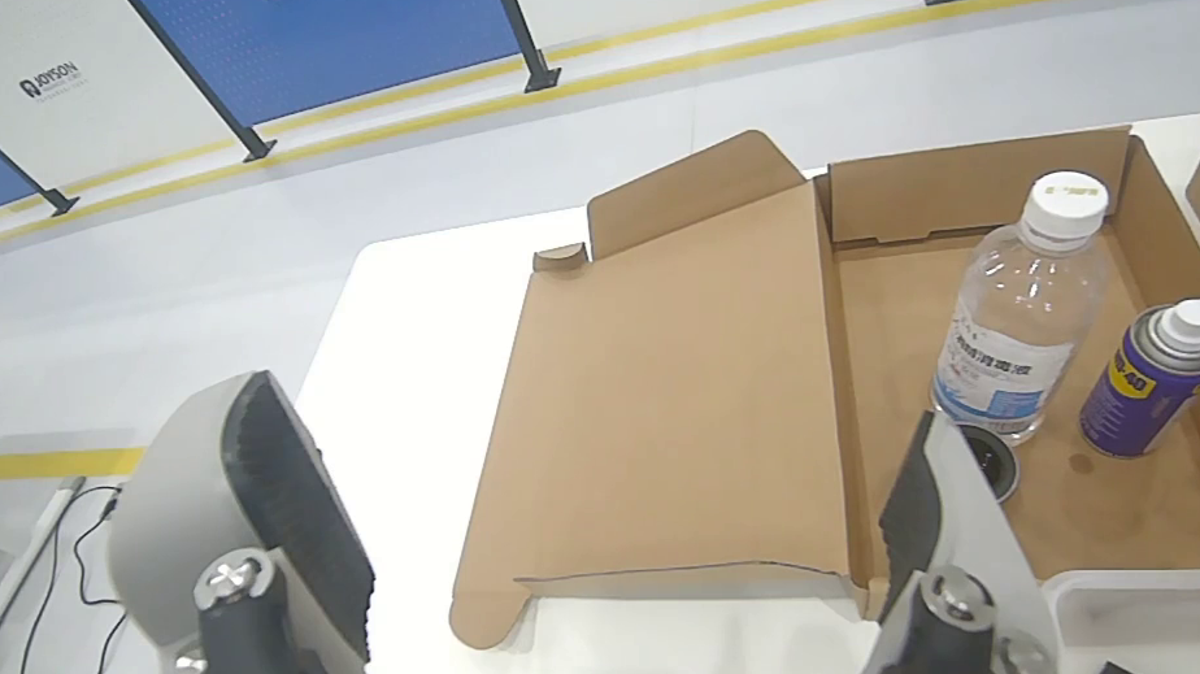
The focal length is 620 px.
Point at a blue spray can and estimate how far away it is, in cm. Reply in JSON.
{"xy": [1148, 377], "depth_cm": 30.3}
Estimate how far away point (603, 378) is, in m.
0.480
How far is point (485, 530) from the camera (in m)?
0.455
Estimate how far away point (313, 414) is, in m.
0.587
